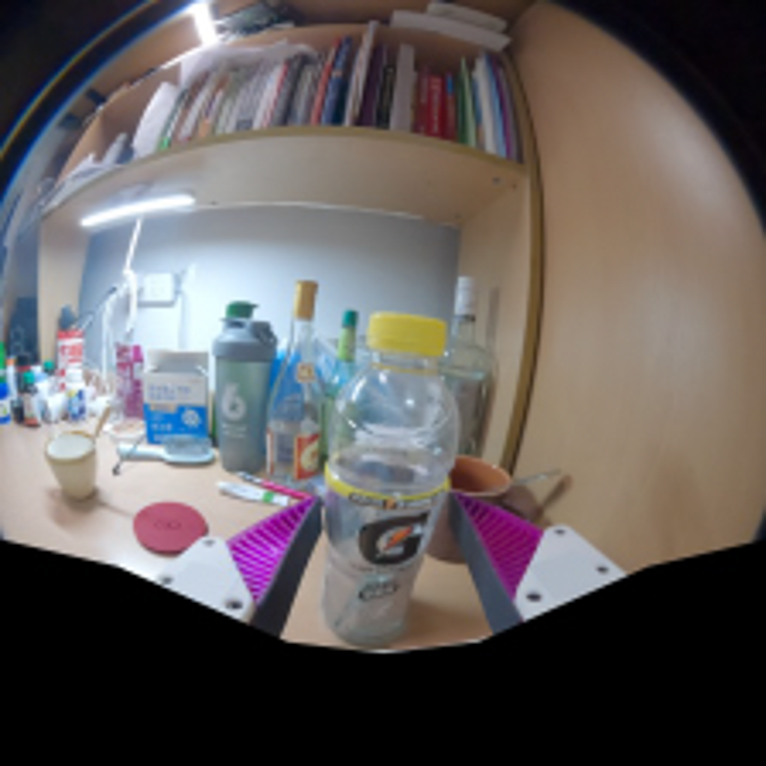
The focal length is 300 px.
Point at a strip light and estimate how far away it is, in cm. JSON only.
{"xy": [176, 200], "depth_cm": 32.3}
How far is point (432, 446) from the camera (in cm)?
13.3
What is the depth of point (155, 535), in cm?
20.5
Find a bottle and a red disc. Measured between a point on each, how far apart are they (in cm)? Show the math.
Bottle: pixel (394, 425), depth: about 13.1 cm
Red disc: pixel (162, 528), depth: about 22.1 cm
Gap in the image plane: about 28.2 cm
Depth gap = 22.1 - 13.1 = 9.0 cm
Distance = sqrt(gap in the image plane^2 + depth gap^2) = sqrt(28.2^2 + 9.0^2) = 29.6 cm
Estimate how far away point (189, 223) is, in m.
0.577
